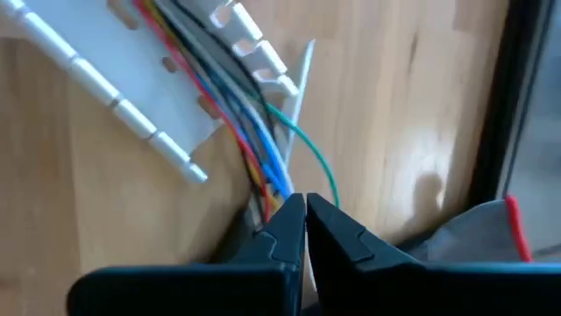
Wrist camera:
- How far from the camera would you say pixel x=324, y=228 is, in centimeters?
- 7.7 centimeters.
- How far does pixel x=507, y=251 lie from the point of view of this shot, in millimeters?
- 201 millimeters.
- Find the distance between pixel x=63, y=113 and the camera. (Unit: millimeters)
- 116 millimeters.
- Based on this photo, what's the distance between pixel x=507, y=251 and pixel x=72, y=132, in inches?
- 10.7 inches.
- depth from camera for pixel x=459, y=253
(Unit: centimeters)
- 21.3 centimeters.
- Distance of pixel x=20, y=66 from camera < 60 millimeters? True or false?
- False.
